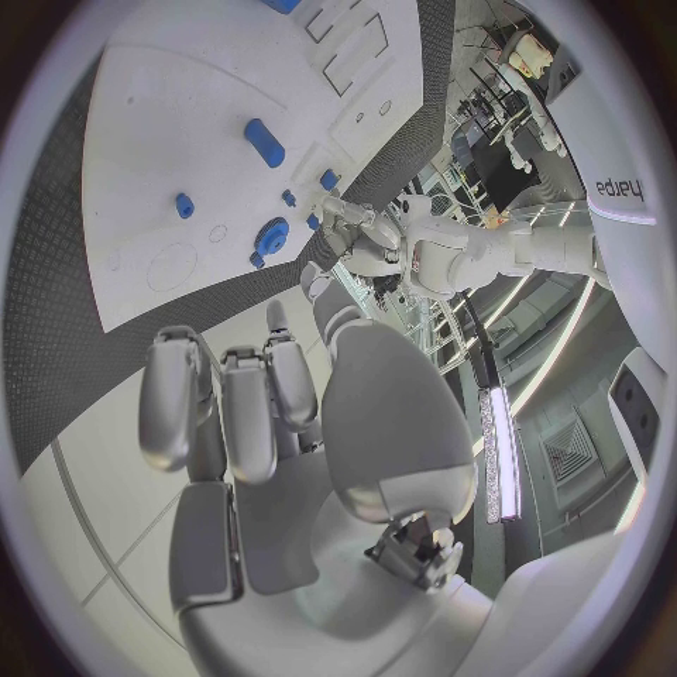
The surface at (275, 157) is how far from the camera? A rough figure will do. 112 millimeters
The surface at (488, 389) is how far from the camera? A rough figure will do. 523 millimeters
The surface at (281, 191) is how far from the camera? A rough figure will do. 219 millimeters
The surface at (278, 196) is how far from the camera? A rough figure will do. 225 millimeters
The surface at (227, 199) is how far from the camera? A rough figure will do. 164 millimeters
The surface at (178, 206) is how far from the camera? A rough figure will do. 107 millimeters
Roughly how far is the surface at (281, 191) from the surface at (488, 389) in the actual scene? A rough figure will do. 754 millimeters
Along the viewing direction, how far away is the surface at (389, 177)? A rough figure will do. 421 millimeters
